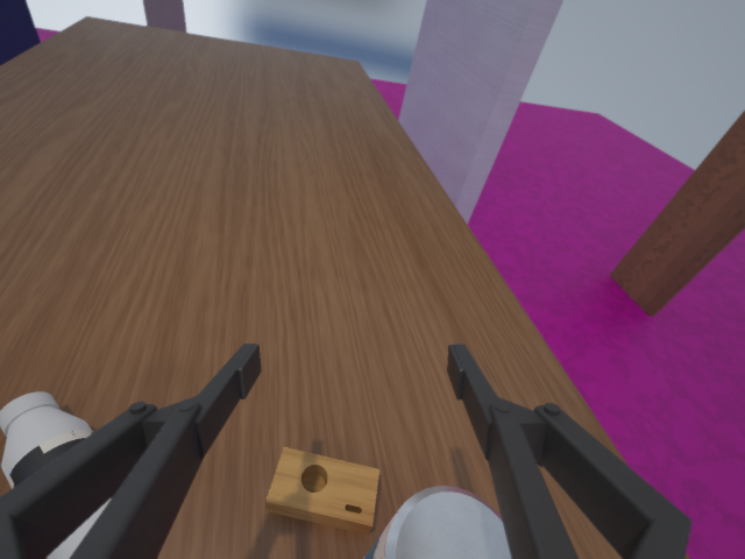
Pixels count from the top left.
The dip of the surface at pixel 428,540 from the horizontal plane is 0 deg.
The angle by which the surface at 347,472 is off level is 0 deg.
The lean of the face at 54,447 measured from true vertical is 81 deg.
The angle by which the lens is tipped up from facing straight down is 49 deg.
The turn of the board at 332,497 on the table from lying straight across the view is 8 deg.
